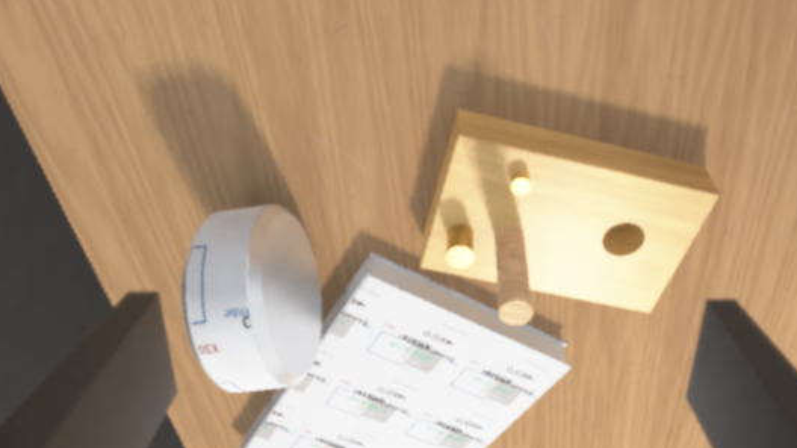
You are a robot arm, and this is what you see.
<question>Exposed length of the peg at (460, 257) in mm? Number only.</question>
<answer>17</answer>
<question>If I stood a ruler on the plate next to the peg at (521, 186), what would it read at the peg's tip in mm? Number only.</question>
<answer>6</answer>
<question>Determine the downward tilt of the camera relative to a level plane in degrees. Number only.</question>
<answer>53</answer>
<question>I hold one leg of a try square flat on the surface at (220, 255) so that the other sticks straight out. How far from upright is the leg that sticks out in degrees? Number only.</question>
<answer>68</answer>
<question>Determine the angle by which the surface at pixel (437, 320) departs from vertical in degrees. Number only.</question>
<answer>90</answer>
